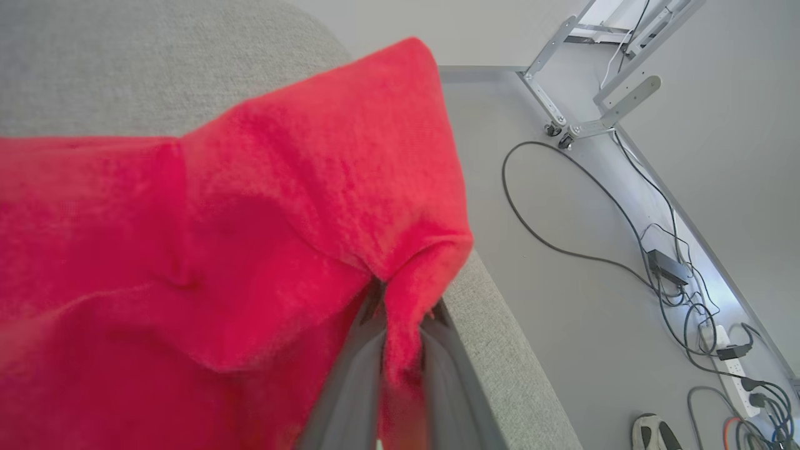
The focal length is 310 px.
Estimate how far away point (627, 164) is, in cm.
89.6
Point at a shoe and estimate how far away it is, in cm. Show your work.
Location: (653, 431)
Endpoints: (631, 431), (672, 431)
Apparent size = 672 - 631 = 41 px
Real size: about 6.3 cm
Depth = focal length * real size / apparent size = 310 * 6.3 / 41 = 47.6 cm
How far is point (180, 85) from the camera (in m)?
0.186
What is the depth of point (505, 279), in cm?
58.7
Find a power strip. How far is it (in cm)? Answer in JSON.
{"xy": [737, 382], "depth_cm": 64.4}
